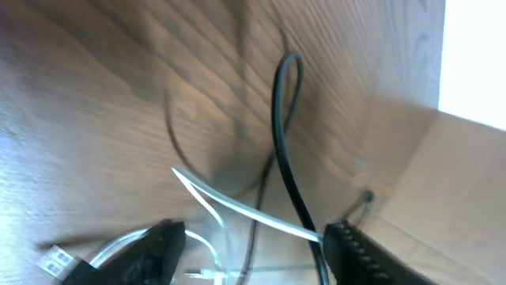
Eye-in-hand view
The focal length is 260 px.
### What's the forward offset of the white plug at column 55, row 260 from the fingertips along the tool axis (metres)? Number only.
0.026

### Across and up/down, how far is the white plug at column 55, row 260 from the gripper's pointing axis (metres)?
0.109 left, then 0.047 down

